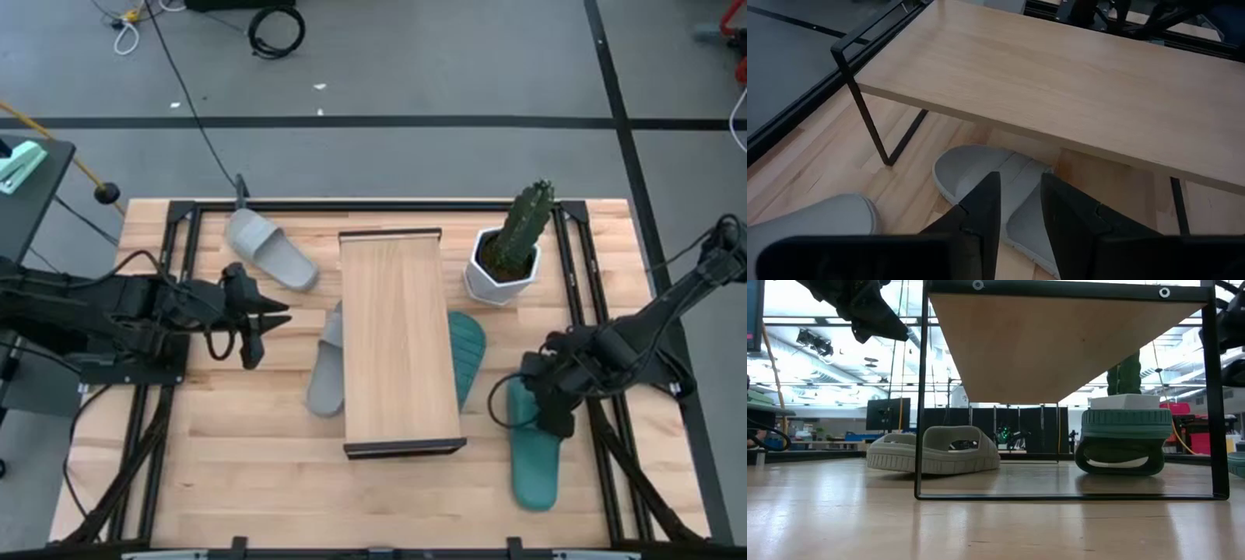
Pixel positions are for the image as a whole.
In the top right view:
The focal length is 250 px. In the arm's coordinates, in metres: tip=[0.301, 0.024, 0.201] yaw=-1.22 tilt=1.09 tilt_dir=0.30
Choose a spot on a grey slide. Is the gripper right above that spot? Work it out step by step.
Grey slide: pixel (979, 168)
Going straight down, the gripper lands at: (1003, 242)
Error right in the picture ≈ -0.015 m
Error up in the picture ≈ 0.121 m
Picture right, in the arm's axes = (cos(yaw), sin(yaw)) = (cos(-1.22), sin(-1.22)) = (0.344, -0.939)
Picture up, in the arm's axes = (-sin(yaw), cos(yaw)) = (0.939, 0.344)
Move = error right × picture right + error up × picture up = -0.015 × (0.344, -0.939) + 0.121 × (0.939, 0.344) = (0.108, 0.056) m
Target = tip + move = (0.301, 0.024) + (0.108, 0.056) = (0.409, 0.080) m
Length of the move = √(0.108² + 0.056²) = 0.122 m
Lined up (within 0.02 m)? 0.122 ≥ 0.02, so no
